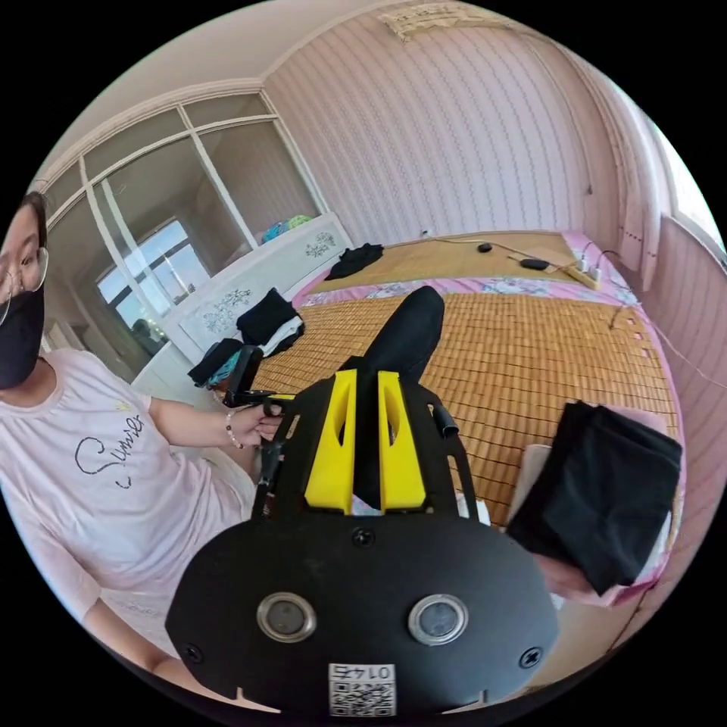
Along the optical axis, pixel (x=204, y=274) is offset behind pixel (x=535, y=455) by 114.4 centimeters.
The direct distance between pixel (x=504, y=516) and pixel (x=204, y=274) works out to 242.0 centimeters.
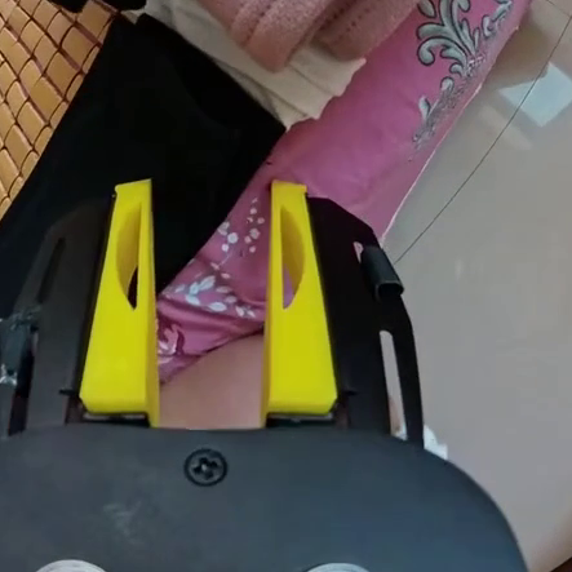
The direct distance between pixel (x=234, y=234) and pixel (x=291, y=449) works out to 15.5 centimeters.
